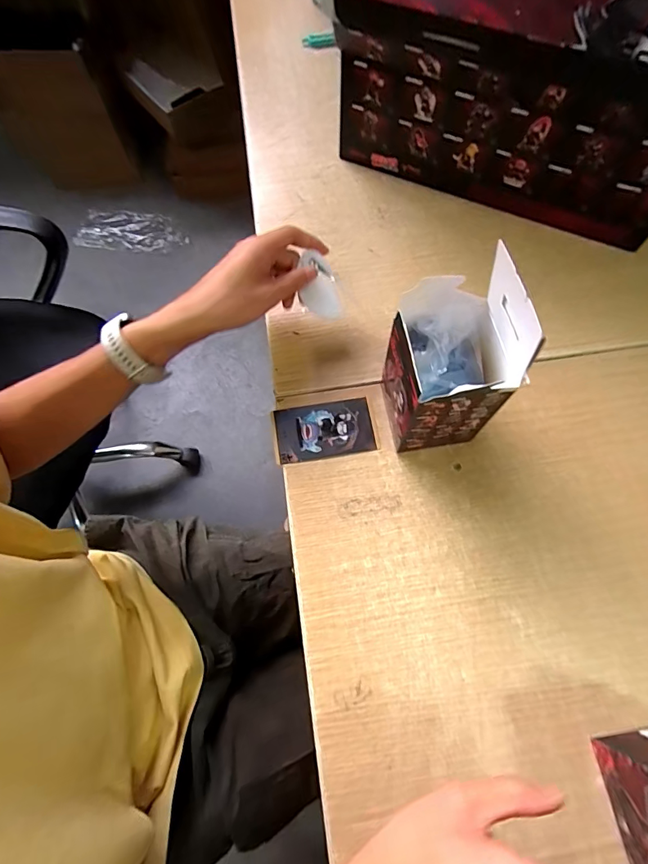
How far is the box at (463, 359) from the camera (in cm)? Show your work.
Edge pixels: (502, 240), (398, 451)
Physical size ≈ 19.5 cm
Size in the image = √((502 − 398)² + (451 − 240)²) = 235 px
Focal length ≈ 420 px
Depth = focal length × physical size / size in the image = 420 × 19.5 / 235 = 34.9 cm
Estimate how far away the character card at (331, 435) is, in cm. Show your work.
Edge pixels: (275, 438), (372, 424)
Physical size ≈ 9.8 cm
Size in the image = √((372 − 275)² + (438 − 424)²) = 98 px
Depth = focal length × physical size / size in the image = 420 × 9.8 / 98 = 42.0 cm
